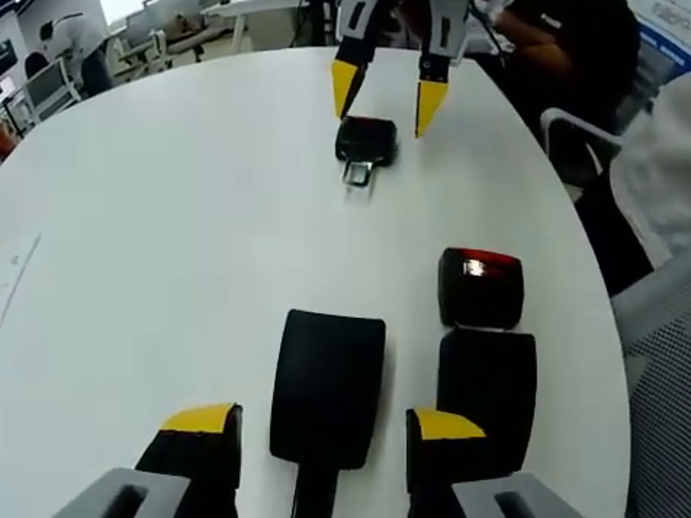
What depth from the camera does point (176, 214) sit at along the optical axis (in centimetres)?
22.7

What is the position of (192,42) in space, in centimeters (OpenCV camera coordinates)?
(-103.7, -154.5, 157.7)

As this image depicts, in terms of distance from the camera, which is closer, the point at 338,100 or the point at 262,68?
the point at 338,100

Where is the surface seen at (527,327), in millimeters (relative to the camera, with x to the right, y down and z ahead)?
(121, 44, 174)

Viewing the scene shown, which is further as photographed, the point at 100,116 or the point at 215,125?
the point at 100,116

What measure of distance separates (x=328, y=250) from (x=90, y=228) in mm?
233

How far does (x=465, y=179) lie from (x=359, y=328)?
0.590ft

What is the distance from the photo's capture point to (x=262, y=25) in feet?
5.32

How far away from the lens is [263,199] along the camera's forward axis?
9.21 inches

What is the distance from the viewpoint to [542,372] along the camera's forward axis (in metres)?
0.16

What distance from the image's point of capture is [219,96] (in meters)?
0.35

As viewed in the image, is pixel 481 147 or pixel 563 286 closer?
pixel 563 286

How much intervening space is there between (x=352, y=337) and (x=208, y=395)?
0.09 meters

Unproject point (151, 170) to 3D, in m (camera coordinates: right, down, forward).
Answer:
(-0.198, -0.093, 0.264)

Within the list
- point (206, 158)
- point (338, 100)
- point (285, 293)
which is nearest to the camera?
point (285, 293)

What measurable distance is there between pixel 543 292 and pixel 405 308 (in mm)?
107

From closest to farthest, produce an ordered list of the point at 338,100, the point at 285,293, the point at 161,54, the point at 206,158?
the point at 285,293 < the point at 338,100 < the point at 206,158 < the point at 161,54

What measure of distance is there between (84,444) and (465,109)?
0.49m

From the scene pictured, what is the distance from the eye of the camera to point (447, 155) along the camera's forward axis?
269mm

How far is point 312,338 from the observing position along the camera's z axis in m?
0.14

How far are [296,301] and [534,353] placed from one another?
139 mm

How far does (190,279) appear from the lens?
19.2 cm

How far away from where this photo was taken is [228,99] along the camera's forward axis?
13.66 inches
